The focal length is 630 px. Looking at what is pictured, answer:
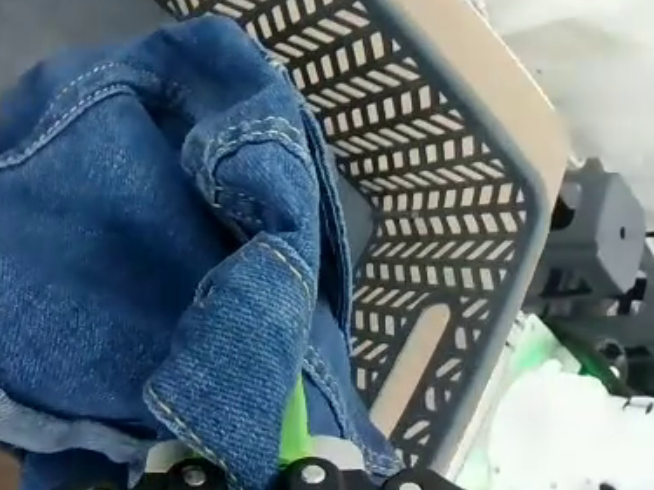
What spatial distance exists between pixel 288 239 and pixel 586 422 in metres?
0.613

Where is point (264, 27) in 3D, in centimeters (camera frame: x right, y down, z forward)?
(-2.9, -10.7, 29.8)

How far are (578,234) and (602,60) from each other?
1.676ft

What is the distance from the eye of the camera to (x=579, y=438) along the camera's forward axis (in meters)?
0.626

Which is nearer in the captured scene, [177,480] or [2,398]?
[177,480]

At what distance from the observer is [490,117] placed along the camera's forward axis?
11.32 inches

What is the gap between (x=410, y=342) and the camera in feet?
1.068

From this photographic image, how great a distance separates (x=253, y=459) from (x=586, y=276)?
1.645 metres

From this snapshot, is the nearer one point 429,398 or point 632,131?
point 429,398

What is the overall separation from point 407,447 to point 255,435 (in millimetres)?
187

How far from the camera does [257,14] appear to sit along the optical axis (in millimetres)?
292

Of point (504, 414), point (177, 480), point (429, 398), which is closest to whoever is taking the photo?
point (177, 480)

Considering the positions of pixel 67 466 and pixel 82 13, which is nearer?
pixel 67 466

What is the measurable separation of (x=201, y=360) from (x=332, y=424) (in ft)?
0.165

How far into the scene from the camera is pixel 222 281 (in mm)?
119

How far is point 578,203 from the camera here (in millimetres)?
1571

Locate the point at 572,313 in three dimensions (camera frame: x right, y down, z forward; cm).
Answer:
(76.8, 21.6, 186.1)

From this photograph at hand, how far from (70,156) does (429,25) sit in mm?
353

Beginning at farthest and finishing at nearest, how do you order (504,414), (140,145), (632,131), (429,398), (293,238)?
(632,131), (504,414), (429,398), (140,145), (293,238)

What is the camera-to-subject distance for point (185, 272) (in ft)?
0.491

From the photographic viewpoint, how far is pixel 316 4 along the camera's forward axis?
26.7 centimetres

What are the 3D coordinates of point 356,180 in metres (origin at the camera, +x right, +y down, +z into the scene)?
(0.018, -0.039, 0.384)

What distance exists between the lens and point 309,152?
14.8 centimetres
